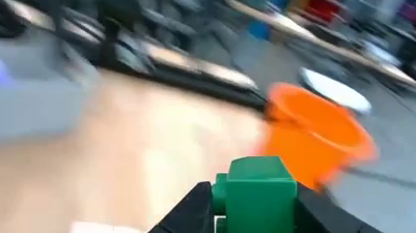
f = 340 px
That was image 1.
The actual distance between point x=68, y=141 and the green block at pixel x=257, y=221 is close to 15.6 inches.
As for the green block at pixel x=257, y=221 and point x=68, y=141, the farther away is point x=68, y=141.
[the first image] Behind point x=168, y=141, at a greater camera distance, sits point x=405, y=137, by 132.3 inches.
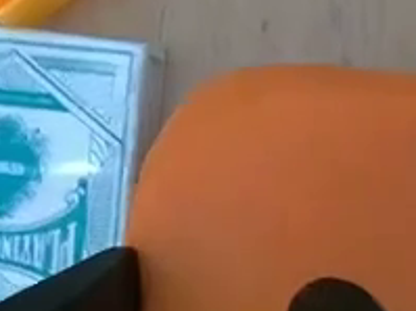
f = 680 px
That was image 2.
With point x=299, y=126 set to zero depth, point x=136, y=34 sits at 3.3 inches.
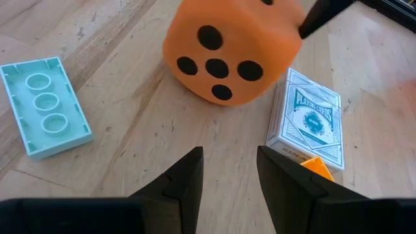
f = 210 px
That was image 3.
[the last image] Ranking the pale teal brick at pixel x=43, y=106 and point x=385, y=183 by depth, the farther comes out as point x=385, y=183.
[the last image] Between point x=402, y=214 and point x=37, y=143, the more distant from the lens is point x=37, y=143.
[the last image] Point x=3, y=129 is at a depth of 4.8 inches.
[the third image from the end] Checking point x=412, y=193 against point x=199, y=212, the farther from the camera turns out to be point x=412, y=193.
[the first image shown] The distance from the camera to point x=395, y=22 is 193.8 inches.
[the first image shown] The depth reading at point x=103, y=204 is 14.7 inches.
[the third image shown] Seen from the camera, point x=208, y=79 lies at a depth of 6.1 inches.
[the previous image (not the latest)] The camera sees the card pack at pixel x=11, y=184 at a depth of 6.9 inches.
